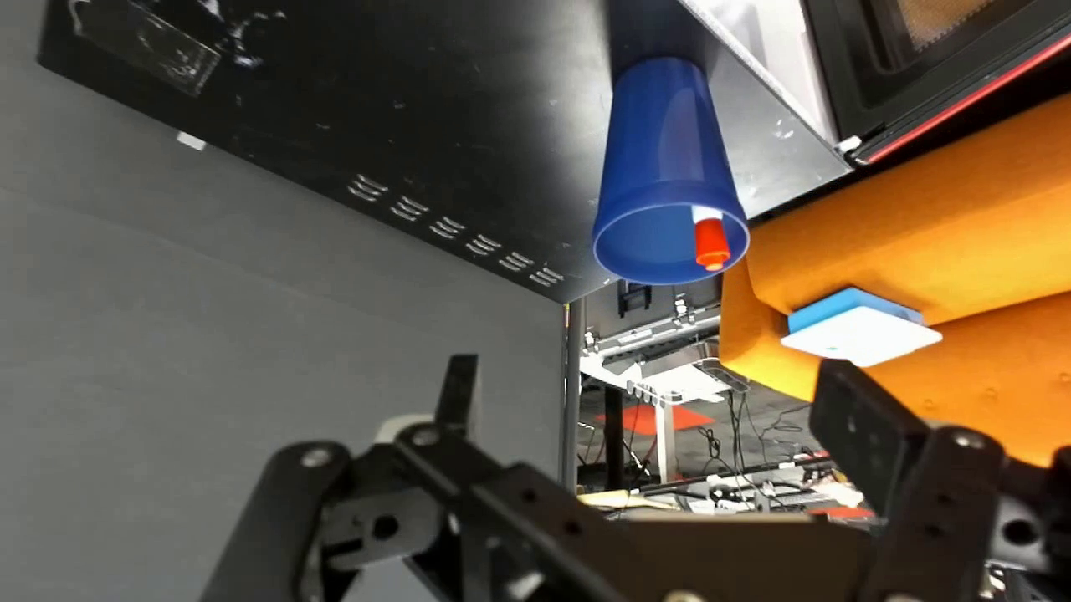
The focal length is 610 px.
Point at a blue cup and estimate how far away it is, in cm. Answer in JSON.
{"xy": [661, 146], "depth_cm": 33.4}
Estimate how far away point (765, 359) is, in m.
2.15
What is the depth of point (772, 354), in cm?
214.2
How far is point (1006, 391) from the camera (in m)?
2.00
